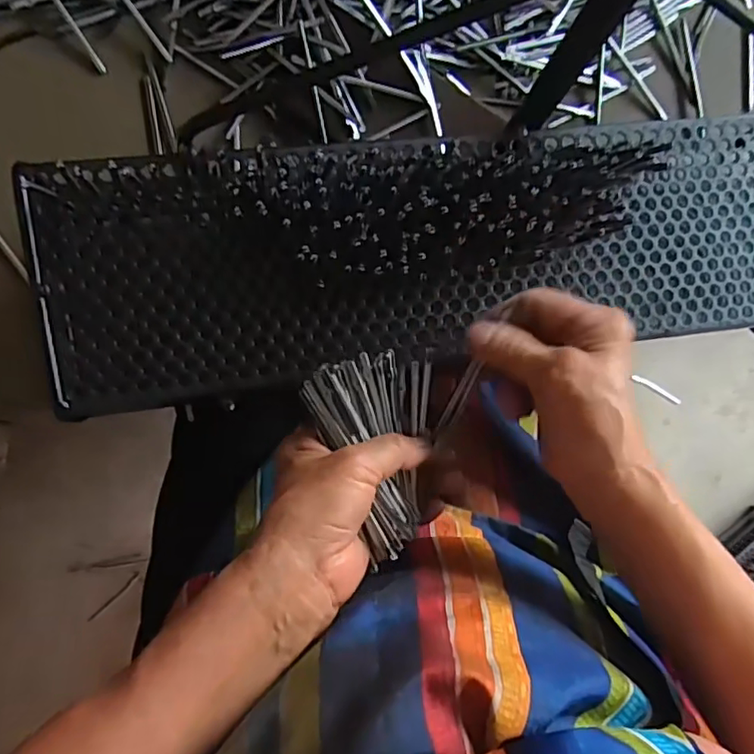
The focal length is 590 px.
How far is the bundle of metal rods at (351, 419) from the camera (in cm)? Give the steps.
Edge pixels: (321, 366), (399, 556)
True span ≈ 12.0 cm
Apparent span = √((399 − 321)² + (556 − 366)²) = 205 px
Depth = focal length × true span / apparent span = 590 × 12.0 / 205 = 34.5 cm
